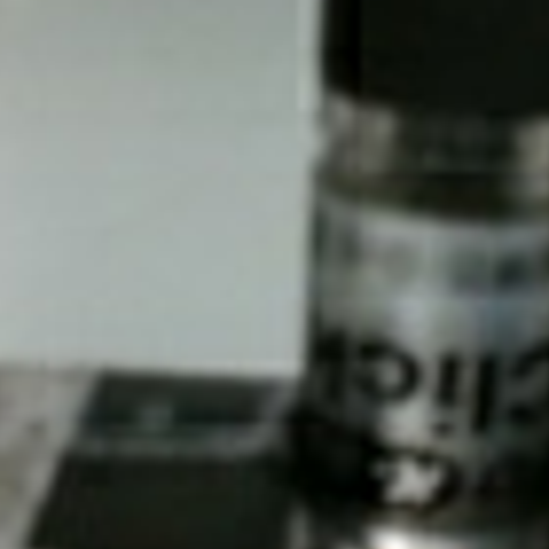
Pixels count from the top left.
Q1. how far is the point at (11, 176) from the point at (90, 239) in real life
Round it. Write numbers in words.
A1. two centimetres

Q2. Along the viewing direction, how far away is the point at (11, 176)? Round it. Write numbers in words.
A2. twenty-three centimetres

Q3. How far away does the point at (90, 239) sit from the point where this was shot? Round it. Write numbers in words.
A3. twenty-three centimetres

Q4. Between the point at (19, 19) and the point at (231, 301), how far is it? Round it. Write numbers in words.
A4. seven centimetres

Q5. How far off is the point at (294, 247) from the point at (168, 11)? Round it. Write numbers in words.
A5. five centimetres

Q6. the depth at the point at (168, 11)? Round it. Write numbers in words.
A6. twenty-one centimetres

